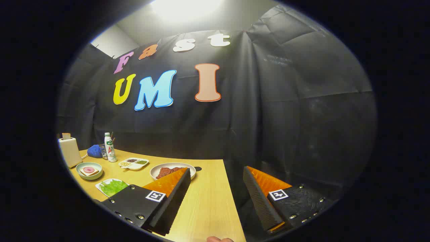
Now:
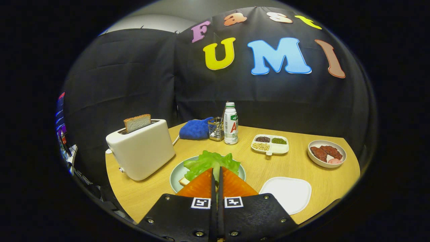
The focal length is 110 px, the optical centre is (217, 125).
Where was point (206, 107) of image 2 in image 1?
hidden
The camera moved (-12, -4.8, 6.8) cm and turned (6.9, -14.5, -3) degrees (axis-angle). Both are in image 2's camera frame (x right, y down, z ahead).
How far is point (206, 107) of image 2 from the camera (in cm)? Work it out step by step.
In image 1: hidden, so can't triangulate
Estimated depth ~ 86.7 cm
